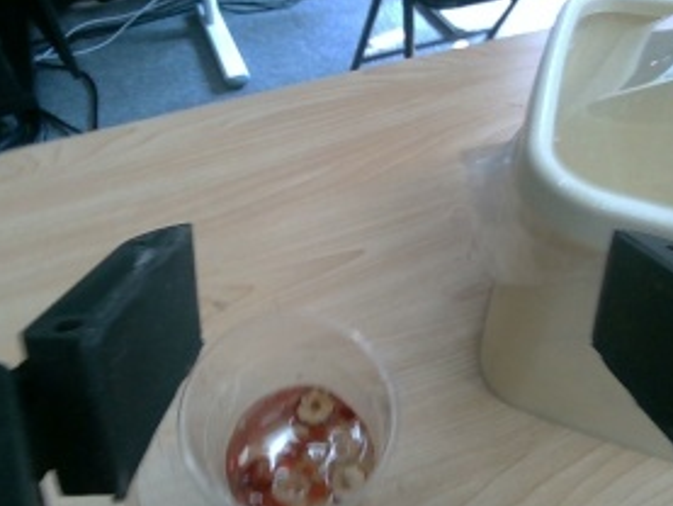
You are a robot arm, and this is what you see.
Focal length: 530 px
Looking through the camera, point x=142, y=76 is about 156.2 cm away.
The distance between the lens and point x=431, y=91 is 44.1 cm.
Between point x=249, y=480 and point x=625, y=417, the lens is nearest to point x=249, y=480.
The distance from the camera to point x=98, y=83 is 154.5 cm.
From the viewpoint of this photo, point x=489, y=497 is 23.7 cm away.
